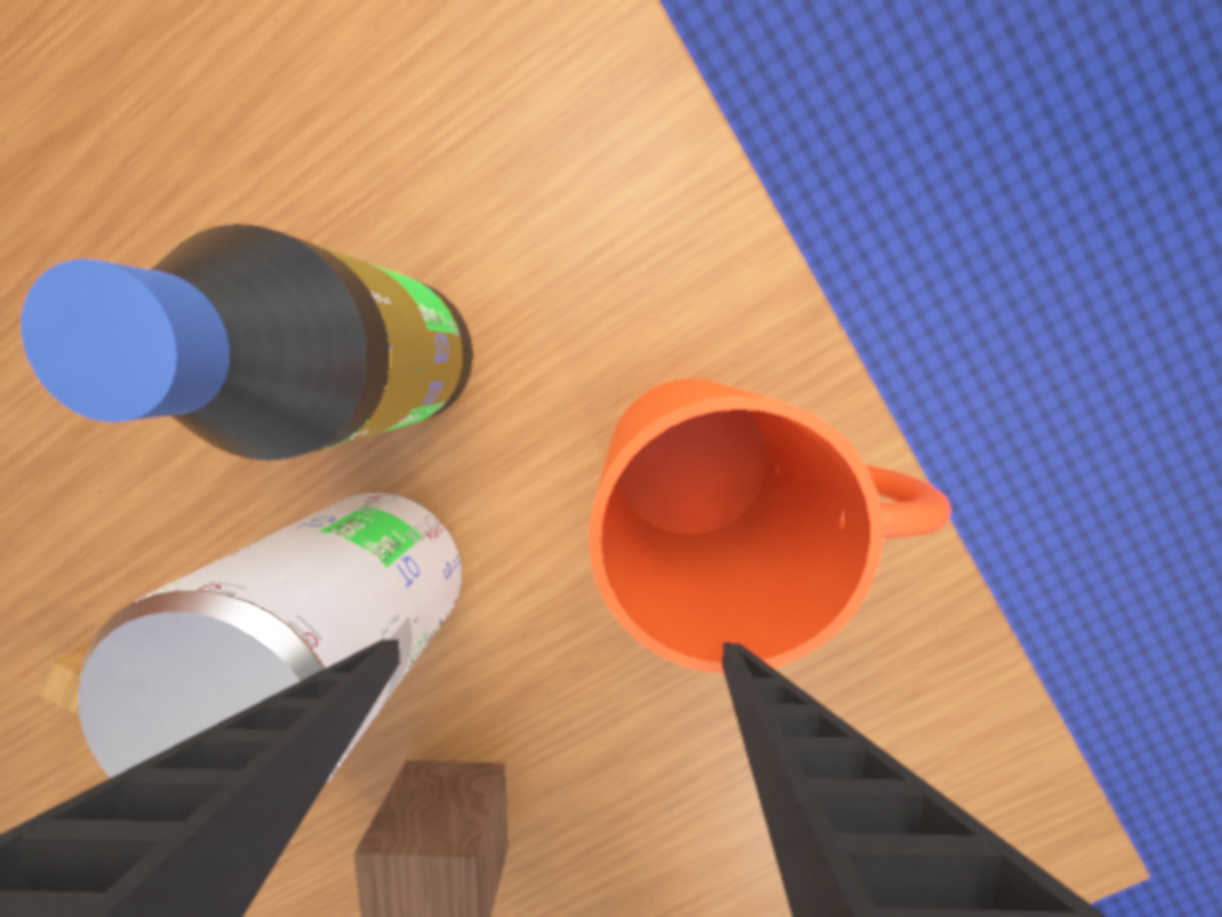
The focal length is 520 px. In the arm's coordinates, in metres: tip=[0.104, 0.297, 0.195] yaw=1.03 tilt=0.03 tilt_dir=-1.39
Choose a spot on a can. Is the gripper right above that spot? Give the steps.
Can: at (266, 623)
Spot straight below the gripper: (593, 517)
Error right in the image ≈ -0.078 m
Error up in the image ≈ 0.003 m
Image right, in the arm's axes = (cos(yaw), sin(yaw)) = (cos(1.03), sin(1.03)) = (0.515, 0.857)
Image up, in the arm's axes = (-sin(yaw), cos(yaw)) = (-0.857, 0.515)
Move = error right * image right + error up * image up = -0.078 * (0.515, 0.857) + 0.003 * (-0.857, 0.515) = (-0.043, -0.065) m
New position = tip + move = (0.104, 0.297) + (-0.043, -0.065) = (0.061, 0.232) m
Distance to move = sqrt((-0.043)^2 + (-0.065)^2) = 0.078 m
Lined up (within 0.02 m)? 0.078 >= 0.02, so no
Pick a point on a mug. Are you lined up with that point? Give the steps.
Mug: at (741, 524)
Spot straight below the gripper: (593, 517)
Error right in the image ≈ 0.065 m
Error up in the image ≈ 0.003 m
Image right, in the arm's axes = (cos(yaw), sin(yaw)) = (cos(1.03), sin(1.03)) = (0.515, 0.857)
Image up, in the arm's axes = (-sin(yaw), cos(yaw)) = (-0.857, 0.515)
Move = error right * image right + error up * image up = 0.065 * (0.515, 0.857) + 0.003 * (-0.857, 0.515) = (0.031, 0.057) m
New position = tip + move = (0.104, 0.297) + (0.031, 0.057) = (0.135, 0.354) m
Distance to move = sqrt(0.031^2 + 0.057^2) = 0.065 m
Lined up (within 0.02 m)? 0.065 >= 0.02, so no
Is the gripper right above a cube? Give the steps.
Cube: at (436, 843)
Spot straight below the gripper: (593, 517)
Error right in the image ≈ -0.065 m
Error up in the image ≈ -0.131 m
Image right, in the arm's axes = (cos(yaw), sin(yaw)) = (cos(1.03), sin(1.03)) = (0.515, 0.857)
Image up, in the arm's axes = (-sin(yaw), cos(yaw)) = (-0.857, 0.515)
Move = error right * image right + error up * image up = -0.065 * (0.515, 0.857) + (-0.131) * (-0.857, 0.515) = (0.079, -0.123) m
New position = tip + move = (0.104, 0.297) + (0.079, -0.123) = (0.183, 0.174) m
Distance to move = sqrt(0.079^2 + (-0.123)^2) = 0.146 m
Lined up (within 0.02 m)? 0.146 >= 0.02, so no
